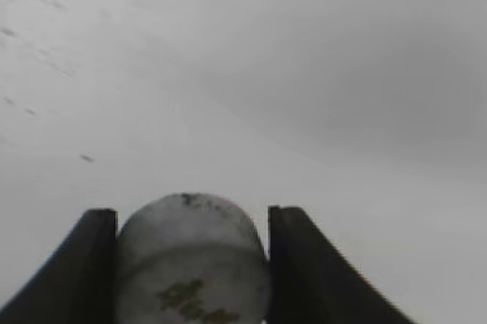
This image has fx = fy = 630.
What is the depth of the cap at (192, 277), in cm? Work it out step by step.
Actual size ≈ 2.6 cm
Edge pixels: (115, 277), (269, 277)
Apparent size = 269 - 115 = 154 px
Distance = focal length · actual size / apparent size = 630 · 2.6 / 154 = 10.6 cm
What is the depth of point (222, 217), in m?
0.109
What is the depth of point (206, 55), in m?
0.240
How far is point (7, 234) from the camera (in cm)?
27.1
